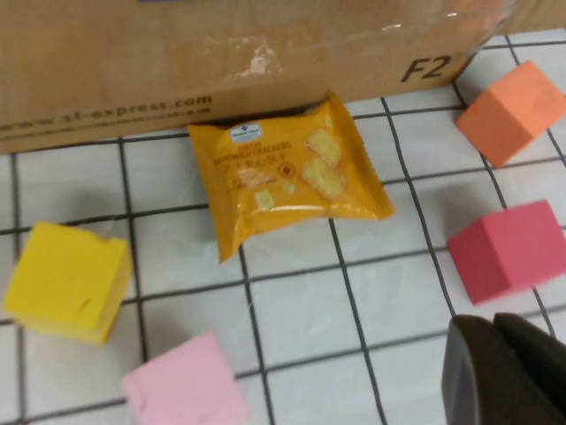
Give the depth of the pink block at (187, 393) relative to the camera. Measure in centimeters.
18.7 centimeters
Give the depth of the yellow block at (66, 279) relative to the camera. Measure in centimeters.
19.6 centimeters
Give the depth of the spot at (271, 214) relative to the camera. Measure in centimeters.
23.5 centimeters
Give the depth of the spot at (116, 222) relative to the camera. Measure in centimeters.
24.4 centimeters
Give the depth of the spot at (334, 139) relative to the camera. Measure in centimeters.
25.9 centimeters
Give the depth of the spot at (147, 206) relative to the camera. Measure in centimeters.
25.0 centimeters
